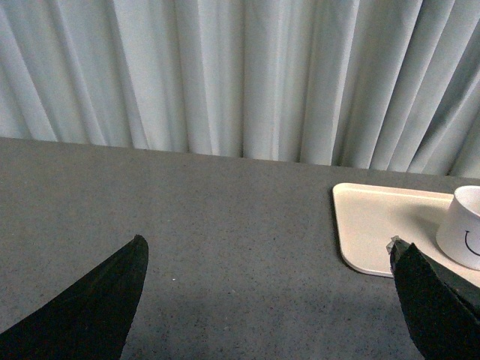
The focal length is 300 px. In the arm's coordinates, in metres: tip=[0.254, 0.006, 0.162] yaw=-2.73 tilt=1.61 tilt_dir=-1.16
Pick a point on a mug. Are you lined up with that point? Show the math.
Mug: pixel (459, 230)
Going straight down, the gripper lands: below the image
Error right in the image ≈ 0.292 m
Error up in the image ≈ 0.241 m
Image right, in the arm's axes = (cos(yaw), sin(yaw)) = (cos(-2.73), sin(-2.73)) = (-0.916, -0.400)
Image up, in the arm's axes = (-sin(yaw), cos(yaw)) = (0.400, -0.916)
Move = error right × image right + error up × image up = 0.292 × (-0.916, -0.400) + 0.241 × (0.400, -0.916) = (-0.171, -0.338) m
Goal = tip + move = (0.254, 0.006) + (-0.171, -0.338) = (0.083, -0.332) m
Length of the move = √((-0.171)² + (-0.338)²) = 0.379 m
Lined up (within 0.02 m)? 0.379 ≥ 0.02, so no
